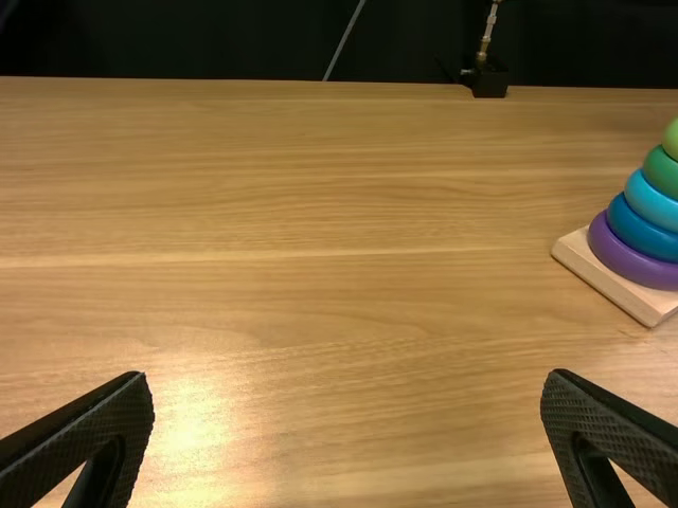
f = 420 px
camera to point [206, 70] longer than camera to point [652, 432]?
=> Yes
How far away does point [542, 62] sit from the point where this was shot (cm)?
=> 67.3
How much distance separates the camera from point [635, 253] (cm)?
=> 27.2
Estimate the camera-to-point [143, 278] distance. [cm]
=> 28.6
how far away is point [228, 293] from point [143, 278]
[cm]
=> 6.2
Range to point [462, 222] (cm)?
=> 35.3
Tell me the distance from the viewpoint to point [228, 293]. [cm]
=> 28.0
